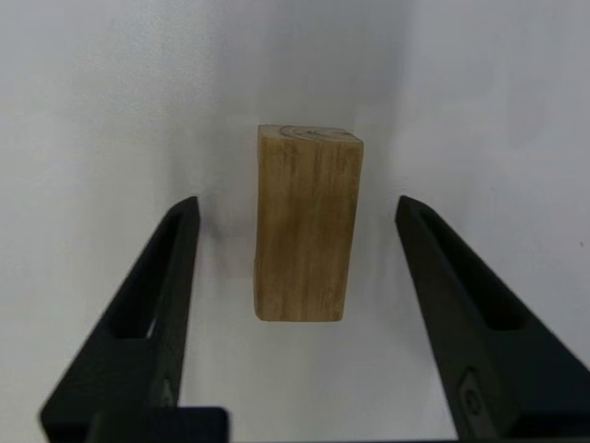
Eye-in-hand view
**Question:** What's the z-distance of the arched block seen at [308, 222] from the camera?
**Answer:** 11.8cm.

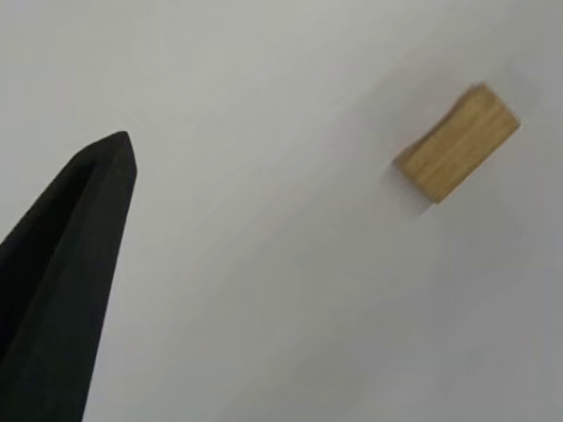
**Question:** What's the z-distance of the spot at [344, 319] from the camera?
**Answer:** 38.3cm.

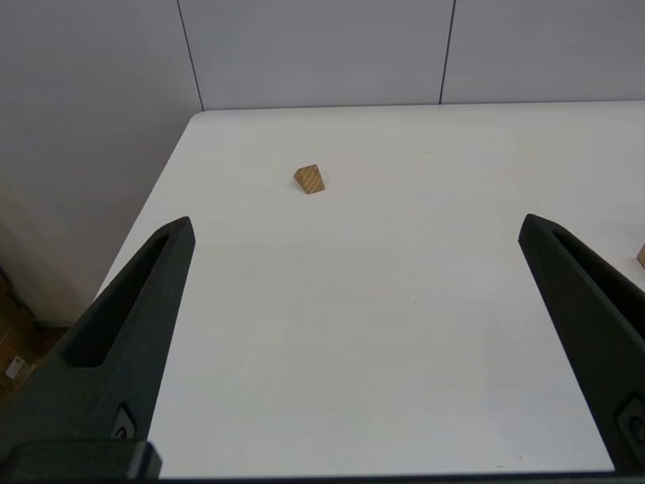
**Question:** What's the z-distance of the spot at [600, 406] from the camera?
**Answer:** 8.4cm.

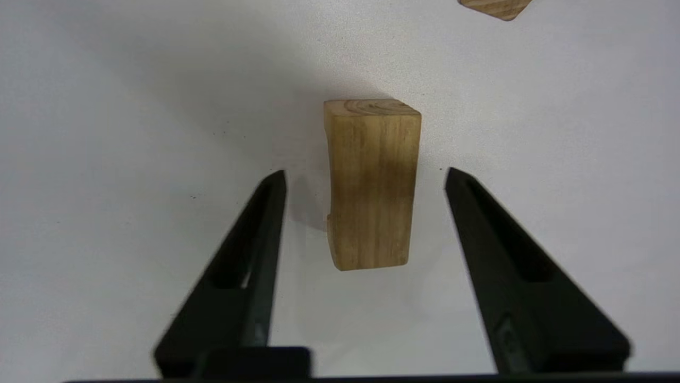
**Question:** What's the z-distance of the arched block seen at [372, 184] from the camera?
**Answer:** 12.0cm.

